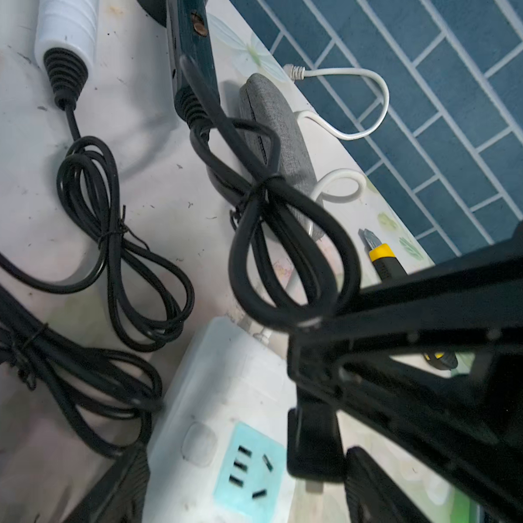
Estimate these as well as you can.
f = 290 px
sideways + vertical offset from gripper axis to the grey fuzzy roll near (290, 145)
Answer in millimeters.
right 37 millimeters, up 73 millimeters
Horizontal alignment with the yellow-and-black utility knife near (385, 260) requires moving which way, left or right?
right
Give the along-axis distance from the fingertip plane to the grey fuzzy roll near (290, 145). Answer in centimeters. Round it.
19 centimeters
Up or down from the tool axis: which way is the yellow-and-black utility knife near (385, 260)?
down
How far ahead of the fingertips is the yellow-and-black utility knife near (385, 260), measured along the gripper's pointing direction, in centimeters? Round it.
23 centimeters
